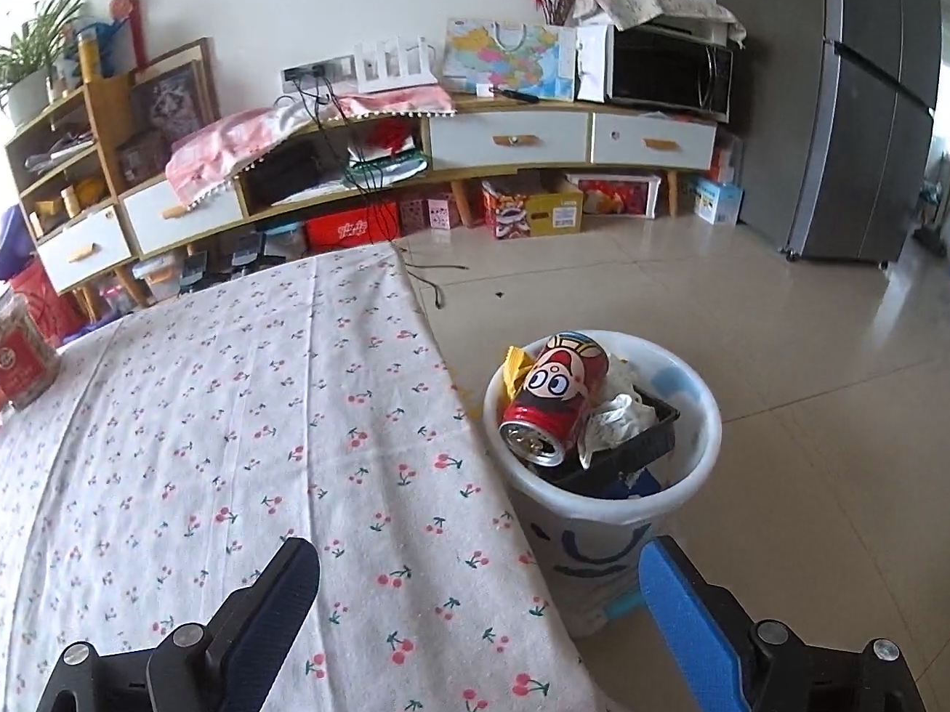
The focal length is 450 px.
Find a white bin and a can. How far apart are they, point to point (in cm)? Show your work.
White bin: at (584, 540), depth ≈ 32.2 cm
Can: at (544, 419), depth ≈ 28.1 cm
Gap across the image ≈ 9.9 cm
Depth gap = 32.2 − 28.1 = 4.1 cm
Straight-line distance = √(gap across the image² + depth gap²) = √(9.9² + 4.1²) = 10.7 cm
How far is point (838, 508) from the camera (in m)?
0.582
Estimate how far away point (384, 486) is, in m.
0.279
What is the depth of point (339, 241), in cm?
124.0
